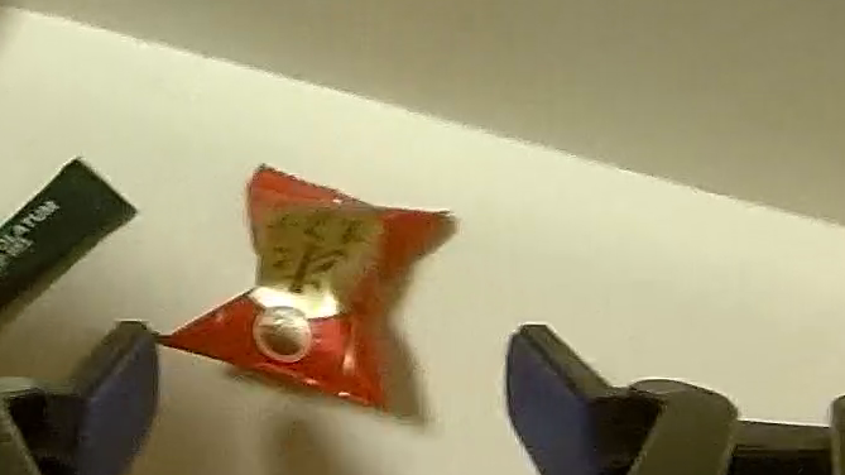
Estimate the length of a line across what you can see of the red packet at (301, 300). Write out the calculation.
Actual size ≈ 4.7 cm
Endpoints: (277, 378), (336, 191)
Size in the image = √((336 - 277)² + (378 - 191)²) = 196 px
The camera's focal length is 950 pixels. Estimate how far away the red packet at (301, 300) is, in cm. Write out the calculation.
Depth = focal length · actual size / size in the image = 950 · 4.7 / 196 = 22.8 cm
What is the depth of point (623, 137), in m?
0.223
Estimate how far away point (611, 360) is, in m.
0.209
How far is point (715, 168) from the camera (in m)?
0.218
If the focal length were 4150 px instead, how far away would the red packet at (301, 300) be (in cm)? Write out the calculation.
Depth = focal length · actual size / size in the image = 4150 · 4.7 / 196 = 99.5 cm
